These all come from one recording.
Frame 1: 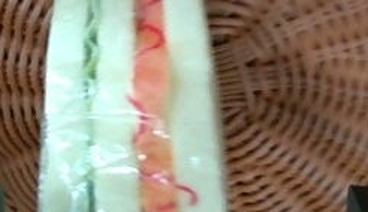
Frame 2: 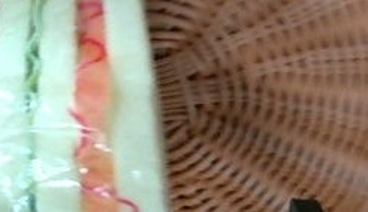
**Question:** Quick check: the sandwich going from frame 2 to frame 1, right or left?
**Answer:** right

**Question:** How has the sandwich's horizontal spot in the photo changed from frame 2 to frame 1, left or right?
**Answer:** right

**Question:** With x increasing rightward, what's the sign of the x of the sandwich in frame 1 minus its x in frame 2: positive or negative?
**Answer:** positive

